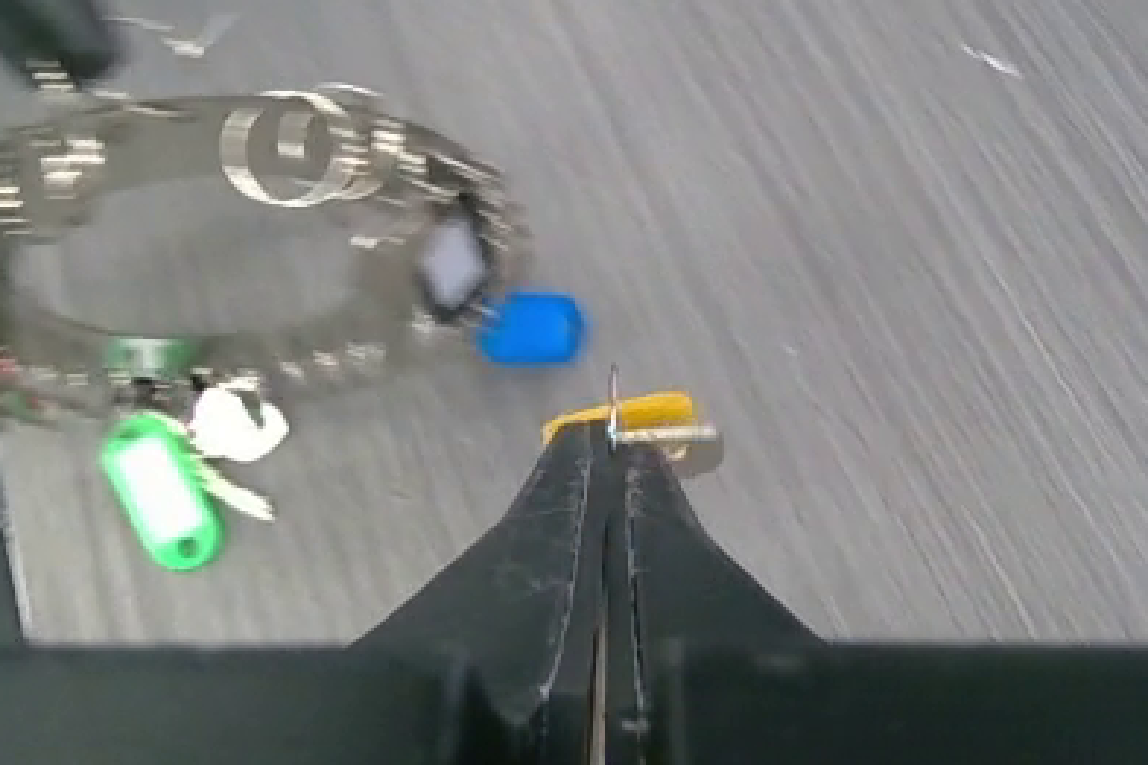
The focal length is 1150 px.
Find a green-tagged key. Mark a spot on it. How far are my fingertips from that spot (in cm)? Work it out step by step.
Where the fingertips would meet: at (605, 464), depth ≈ 14.9 cm
Green-tagged key: at (150, 471), depth ≈ 34.4 cm
Forward = object depth − fingertip depth = 34.4 − 14.9 = 19.5 cm
Right of the fingertips ≈ -14.1 cm
Down from the fingertips ≈ 2.6 cm
Straight-line distance = √(forward² + right² + down²) = √(19.5² + (-14.1)² + 2.6²) = 24.2 cm
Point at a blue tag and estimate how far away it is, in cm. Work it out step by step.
Pixel: (536, 328)
Edge pixels: (483, 329), (582, 329)
Size in pixels = 582 − 483 = 99 px
Actual size ≈ 3.1 cm
Depth = focal length × actual size ÷ size in pixels = 1150 × 3.1 ÷ 99 = 36.0 cm
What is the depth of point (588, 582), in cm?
9.5
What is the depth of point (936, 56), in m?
0.431
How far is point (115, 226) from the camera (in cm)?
38.8
